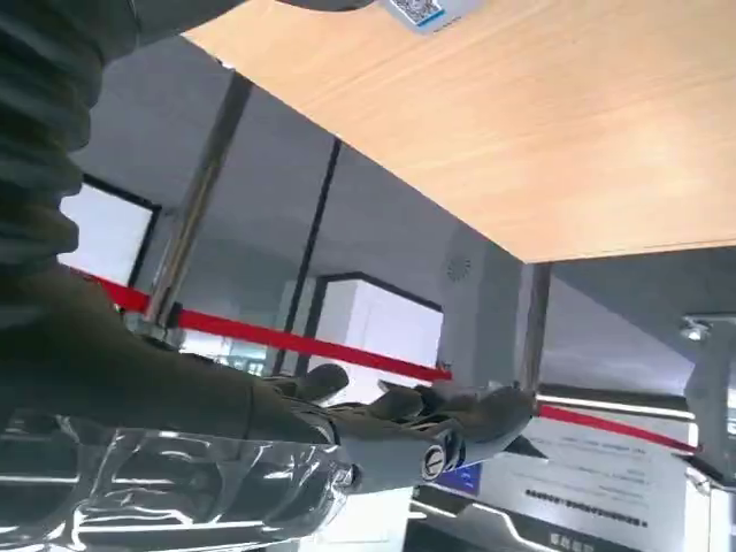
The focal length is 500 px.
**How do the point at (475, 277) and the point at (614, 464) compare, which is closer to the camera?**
The point at (475, 277)

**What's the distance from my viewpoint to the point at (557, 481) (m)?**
Roughly 7.04 m

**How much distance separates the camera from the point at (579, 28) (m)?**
Roughly 0.31 m

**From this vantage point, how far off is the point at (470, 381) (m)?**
Roughly 1.39 m

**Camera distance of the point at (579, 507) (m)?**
Roughly 6.75 m

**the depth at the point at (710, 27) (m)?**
Roughly 0.28 m

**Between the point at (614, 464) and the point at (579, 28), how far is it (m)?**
Roughly 7.74 m

